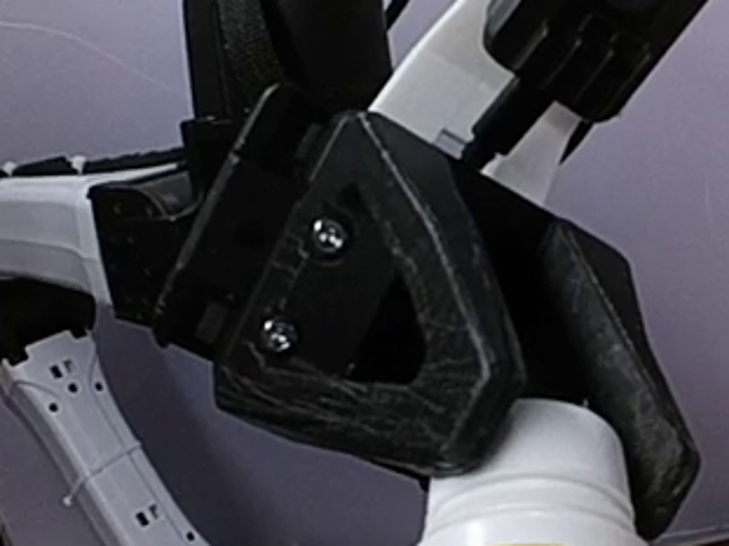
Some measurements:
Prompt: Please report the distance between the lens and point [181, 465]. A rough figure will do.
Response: It's 0.68 metres away.

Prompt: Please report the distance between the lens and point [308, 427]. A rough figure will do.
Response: It's 0.14 metres away.

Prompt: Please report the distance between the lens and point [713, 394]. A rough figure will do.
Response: It's 0.68 metres away.

